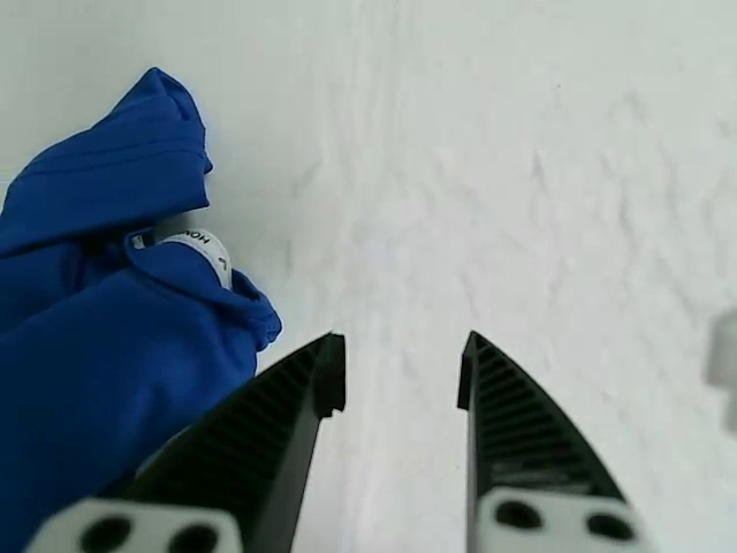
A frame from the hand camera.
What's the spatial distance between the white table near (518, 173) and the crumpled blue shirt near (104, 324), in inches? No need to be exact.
7 in
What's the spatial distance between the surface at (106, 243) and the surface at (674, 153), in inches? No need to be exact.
9 in
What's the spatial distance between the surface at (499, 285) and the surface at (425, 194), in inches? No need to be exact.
2 in
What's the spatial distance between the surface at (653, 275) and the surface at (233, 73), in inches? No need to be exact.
8 in
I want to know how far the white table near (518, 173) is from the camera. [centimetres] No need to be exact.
22 cm
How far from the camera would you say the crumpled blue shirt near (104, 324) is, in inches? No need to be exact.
7 in
